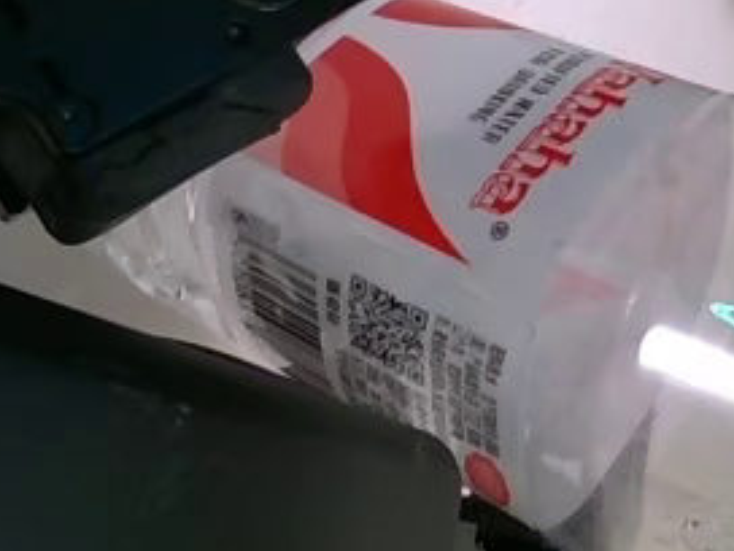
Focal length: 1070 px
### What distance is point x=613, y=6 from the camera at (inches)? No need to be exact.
Depth: 14 in.

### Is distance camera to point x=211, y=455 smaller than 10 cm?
yes

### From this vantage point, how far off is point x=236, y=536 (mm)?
Approximately 74 mm.

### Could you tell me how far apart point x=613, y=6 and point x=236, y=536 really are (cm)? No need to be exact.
Roughly 33 cm.

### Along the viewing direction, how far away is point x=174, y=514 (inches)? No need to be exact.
It's about 3 in away.

